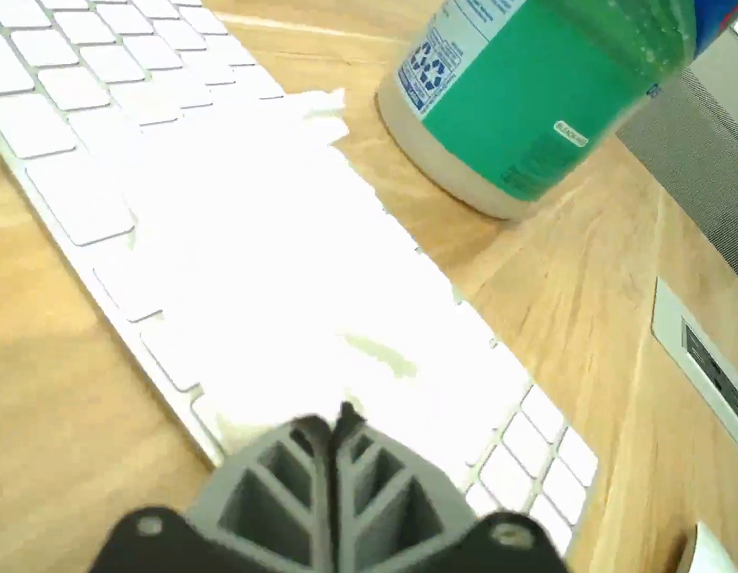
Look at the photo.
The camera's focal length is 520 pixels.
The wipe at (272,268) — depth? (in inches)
5.6

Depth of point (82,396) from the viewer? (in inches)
3.7

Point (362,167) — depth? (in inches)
8.8

